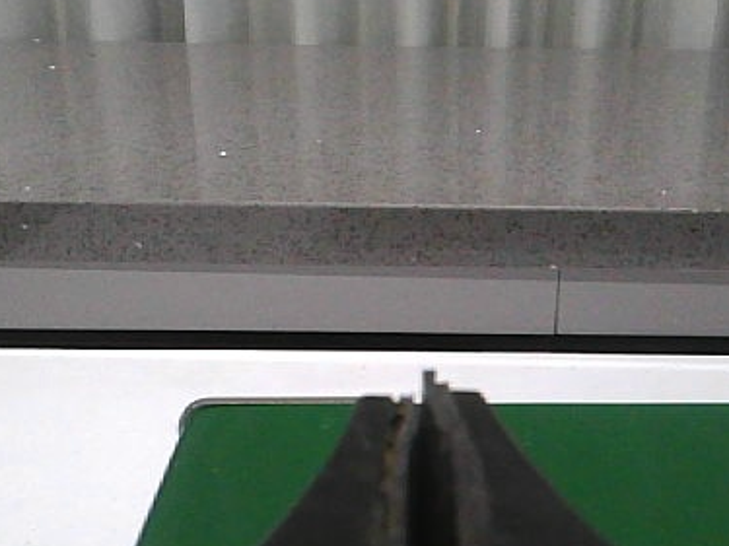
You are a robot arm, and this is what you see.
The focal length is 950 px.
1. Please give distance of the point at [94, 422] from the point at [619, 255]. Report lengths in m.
0.316 meters
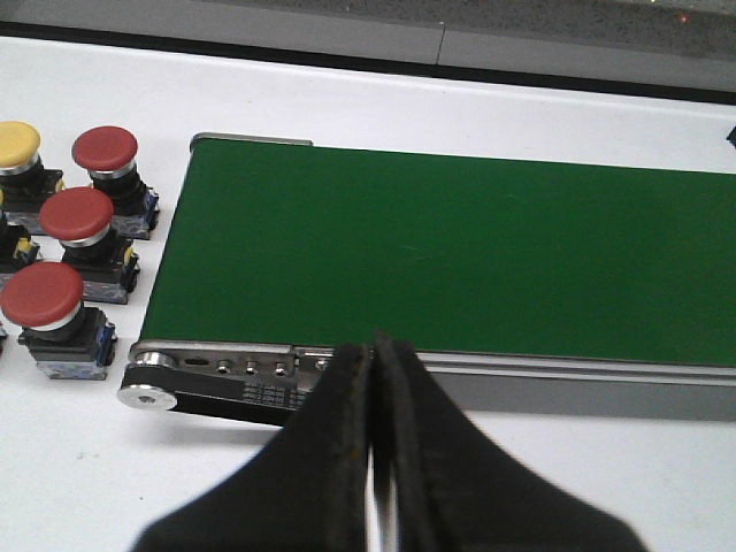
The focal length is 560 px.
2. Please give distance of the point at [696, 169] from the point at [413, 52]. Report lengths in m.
0.276 meters
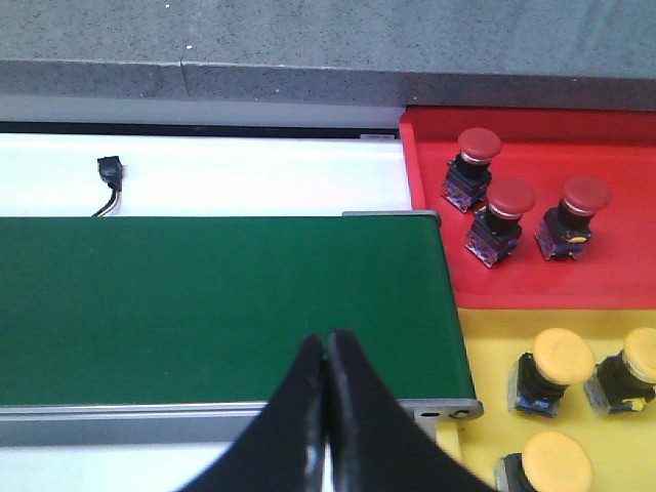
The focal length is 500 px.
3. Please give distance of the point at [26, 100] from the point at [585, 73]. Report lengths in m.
0.561 meters
